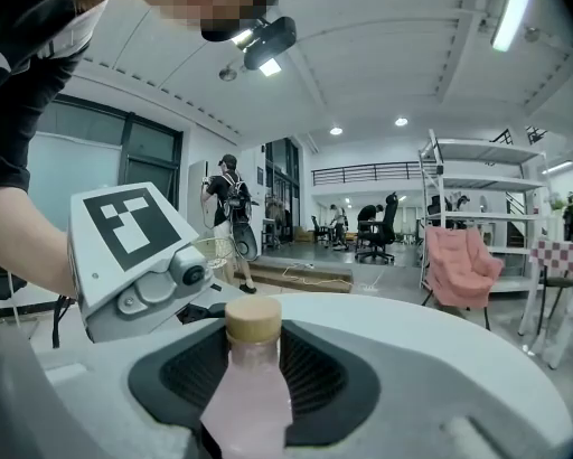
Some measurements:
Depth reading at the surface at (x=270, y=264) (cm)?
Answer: Approx. 280 cm.
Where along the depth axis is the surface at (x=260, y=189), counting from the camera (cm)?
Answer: Approx. 412 cm.
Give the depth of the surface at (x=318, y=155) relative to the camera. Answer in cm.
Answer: Approx. 579 cm.
